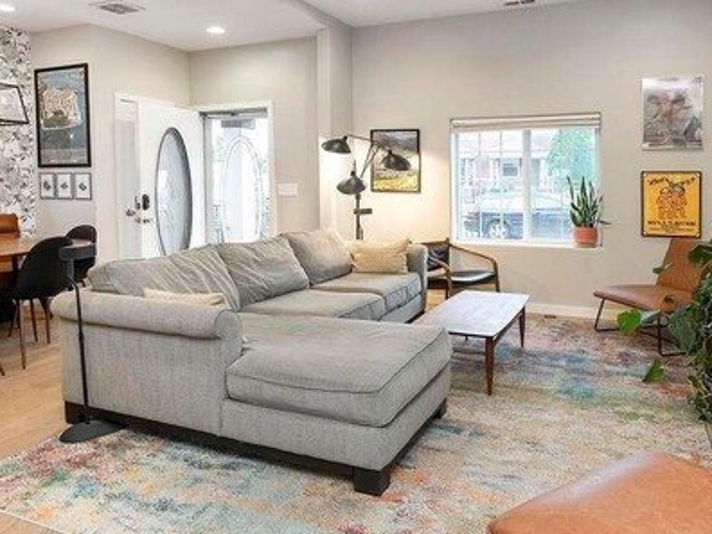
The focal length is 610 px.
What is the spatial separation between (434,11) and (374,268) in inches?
97.7

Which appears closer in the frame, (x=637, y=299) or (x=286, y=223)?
(x=637, y=299)

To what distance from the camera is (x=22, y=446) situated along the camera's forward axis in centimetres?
292

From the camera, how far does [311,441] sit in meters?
2.48

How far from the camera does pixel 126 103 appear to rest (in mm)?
5849

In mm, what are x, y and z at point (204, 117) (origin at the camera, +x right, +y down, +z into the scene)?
(-1688, -1669, 6743)

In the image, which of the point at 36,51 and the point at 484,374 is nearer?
the point at 484,374

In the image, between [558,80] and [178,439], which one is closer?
[178,439]

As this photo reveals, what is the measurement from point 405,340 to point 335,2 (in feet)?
11.9

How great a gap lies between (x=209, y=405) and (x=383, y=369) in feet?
2.66

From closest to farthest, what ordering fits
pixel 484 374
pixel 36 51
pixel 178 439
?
1. pixel 178 439
2. pixel 484 374
3. pixel 36 51

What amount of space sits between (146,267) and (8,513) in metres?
1.35

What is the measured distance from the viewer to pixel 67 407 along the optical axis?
3.14 meters

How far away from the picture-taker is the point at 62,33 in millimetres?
5664

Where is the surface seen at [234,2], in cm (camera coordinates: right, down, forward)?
(-98, -215, 486)

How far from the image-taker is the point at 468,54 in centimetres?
562

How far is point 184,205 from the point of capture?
6.58m

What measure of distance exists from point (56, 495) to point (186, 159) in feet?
15.0

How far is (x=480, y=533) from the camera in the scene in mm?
2133

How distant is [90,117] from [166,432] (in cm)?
374

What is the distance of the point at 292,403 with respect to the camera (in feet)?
8.17

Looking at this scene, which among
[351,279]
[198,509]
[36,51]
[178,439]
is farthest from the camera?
[36,51]

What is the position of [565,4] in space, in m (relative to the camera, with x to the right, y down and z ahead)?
(1.86, -2.34, 5.23)
